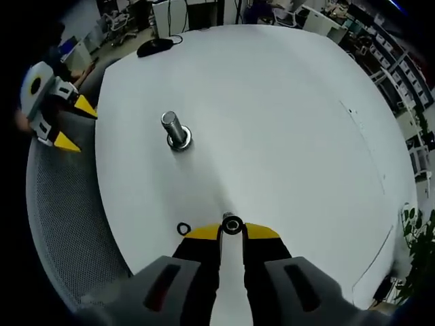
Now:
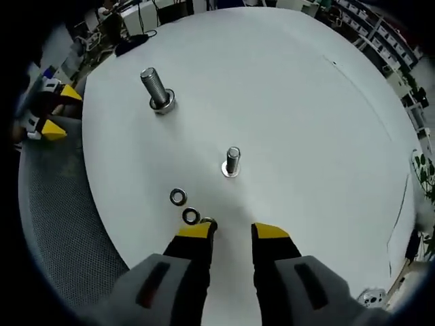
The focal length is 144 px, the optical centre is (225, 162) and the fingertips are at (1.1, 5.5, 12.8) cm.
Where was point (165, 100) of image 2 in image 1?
[182, 141]
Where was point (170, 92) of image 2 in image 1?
[188, 130]
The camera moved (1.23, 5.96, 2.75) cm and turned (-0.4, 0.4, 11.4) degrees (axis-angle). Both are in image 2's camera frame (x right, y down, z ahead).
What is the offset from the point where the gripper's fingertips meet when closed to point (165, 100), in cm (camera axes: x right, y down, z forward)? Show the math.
In image 1: (182, 141)
Lens distortion: too large to triangulate
Depth ≈ 16.1 cm
Right of the camera ≈ -7.7 cm
Down from the camera ≈ -7.9 cm
From the fingertips = (right, down, depth) - fingertips = (-7.7, -7.9, 16.1) - (1.1, 5.5, 12.8) = (-8.8, -13.4, 3.3) cm
Between the fingers? no
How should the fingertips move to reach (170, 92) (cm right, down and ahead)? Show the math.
In image 1: (188, 130)
Lens distortion: too large to triangulate
Depth ≈ 16.6 cm
Right of the camera ≈ -7.3 cm
Down from the camera ≈ -9.5 cm
From the fingertips = (right, down, depth) - fingertips = (-7.3, -9.5, 16.6) - (1.1, 5.5, 12.8) = (-8.4, -15.0, 3.8) cm
Between the fingers? no
